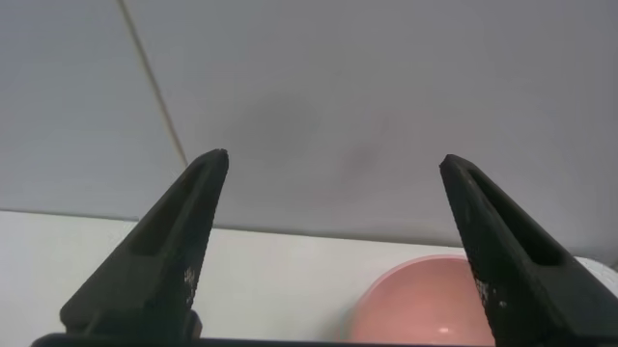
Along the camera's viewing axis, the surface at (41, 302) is 10.7 inches out.
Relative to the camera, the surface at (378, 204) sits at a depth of 10.9 inches.
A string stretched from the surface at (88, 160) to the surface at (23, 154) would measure 2.4 inches.
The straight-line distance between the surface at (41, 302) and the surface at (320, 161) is 10.8 inches.
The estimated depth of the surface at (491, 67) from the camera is 7.3 inches.
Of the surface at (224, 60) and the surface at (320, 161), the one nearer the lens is the surface at (224, 60).
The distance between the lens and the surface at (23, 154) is 11.1 inches.
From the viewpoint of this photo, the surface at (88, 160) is 11.0 inches away.
